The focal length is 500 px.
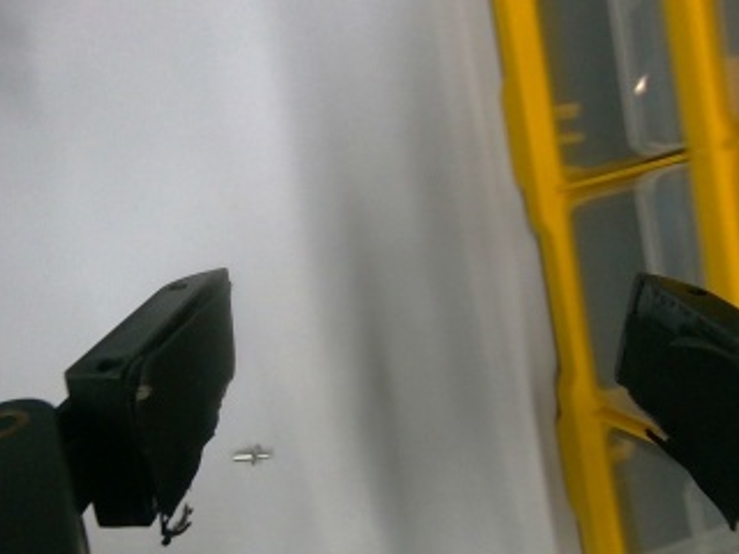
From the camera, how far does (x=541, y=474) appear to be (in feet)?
0.945

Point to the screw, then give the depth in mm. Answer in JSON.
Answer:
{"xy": [252, 455], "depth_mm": 253}

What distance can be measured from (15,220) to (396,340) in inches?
7.47

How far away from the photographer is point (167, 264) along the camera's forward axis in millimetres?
243

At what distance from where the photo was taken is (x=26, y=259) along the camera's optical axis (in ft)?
0.753

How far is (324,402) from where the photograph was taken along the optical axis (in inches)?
10.25

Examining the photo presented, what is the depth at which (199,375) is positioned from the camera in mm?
84

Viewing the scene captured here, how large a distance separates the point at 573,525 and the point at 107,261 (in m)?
0.295

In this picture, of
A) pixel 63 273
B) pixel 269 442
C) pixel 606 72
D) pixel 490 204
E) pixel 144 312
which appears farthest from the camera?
pixel 490 204

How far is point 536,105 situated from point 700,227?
0.365 ft

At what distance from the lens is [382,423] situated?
0.877 feet

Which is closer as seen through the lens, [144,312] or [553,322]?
[144,312]

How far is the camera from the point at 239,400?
251mm

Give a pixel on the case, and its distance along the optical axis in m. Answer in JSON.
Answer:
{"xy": [569, 347], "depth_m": 0.268}

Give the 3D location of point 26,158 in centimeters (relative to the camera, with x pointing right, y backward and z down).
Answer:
(-15.7, -22.9, -5.4)

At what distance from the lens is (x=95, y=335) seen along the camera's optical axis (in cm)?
23.7

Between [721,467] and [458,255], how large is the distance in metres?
0.207

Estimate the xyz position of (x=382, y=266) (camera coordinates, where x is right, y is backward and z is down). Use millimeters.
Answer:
(7, -266, -5)
